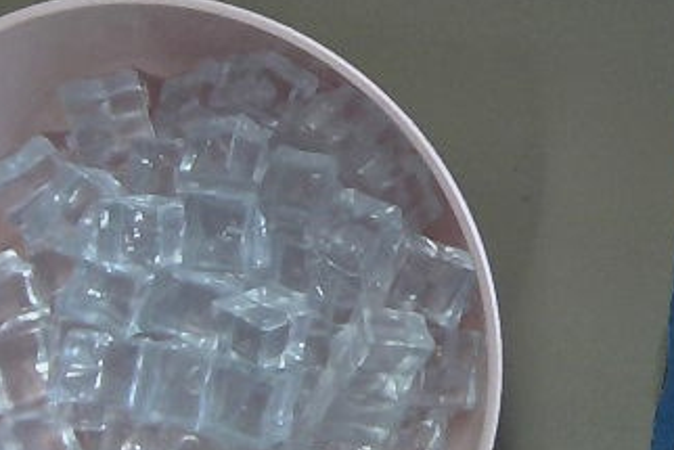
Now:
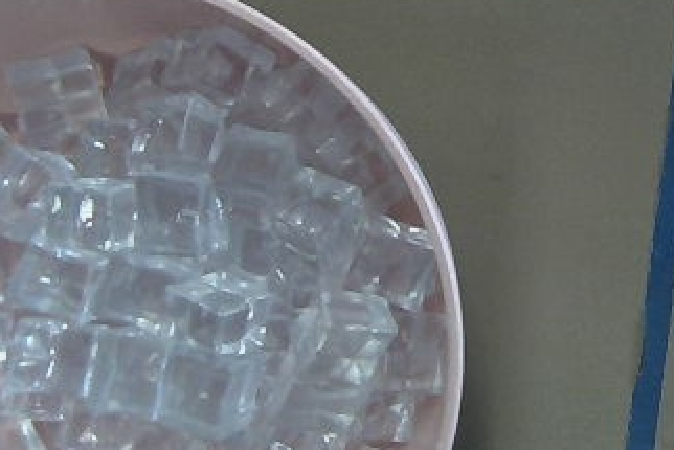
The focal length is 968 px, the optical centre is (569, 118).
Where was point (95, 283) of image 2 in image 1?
[141, 297]
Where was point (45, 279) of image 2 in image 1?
[93, 292]
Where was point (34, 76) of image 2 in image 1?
[85, 97]
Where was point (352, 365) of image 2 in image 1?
[389, 380]
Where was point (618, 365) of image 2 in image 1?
[642, 383]
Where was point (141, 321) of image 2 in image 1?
[184, 334]
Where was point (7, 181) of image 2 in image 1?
[57, 197]
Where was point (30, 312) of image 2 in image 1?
[78, 324]
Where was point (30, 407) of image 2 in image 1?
[74, 416]
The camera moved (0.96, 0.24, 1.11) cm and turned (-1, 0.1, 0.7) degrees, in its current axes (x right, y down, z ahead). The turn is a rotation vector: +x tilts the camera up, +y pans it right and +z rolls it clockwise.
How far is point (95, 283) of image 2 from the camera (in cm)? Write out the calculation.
Match in image 1: (141, 297)
Lens distortion: small
With the camera's turn undone = (141, 297) rotated by (1, -0.1, -0.7) degrees = (142, 285)
Disparity in x = 142 - 95 = 47 px
Pixels from centre = 142 - 569 = -427 px
Depth = (focal length · move right - pixels from centre · move ahead) / disparity = (968 · 0.96 - (-427) · 1.11) / 47 = (929.28 - (-473.97)) / 47 = 1403.25 / 47 = 29.9 cm
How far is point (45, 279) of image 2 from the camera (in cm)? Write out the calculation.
Match in image 1: (93, 292)
Lens distortion: small
With the camera's turn undone = (93, 292) rotated by (1, -0.1, -0.7) degrees = (94, 281)
Disparity in x = 94 - 45 = 49 px
Pixels from centre = 94 - 569 = -475 px
Depth = (focal length · move right - pixels from centre · move ahead) / disparity = (968 · 0.96 - (-475) · 1.11) / 49 = (929.28 - (-527.25)) / 49 = 1456.53 / 49 = 29.7 cm
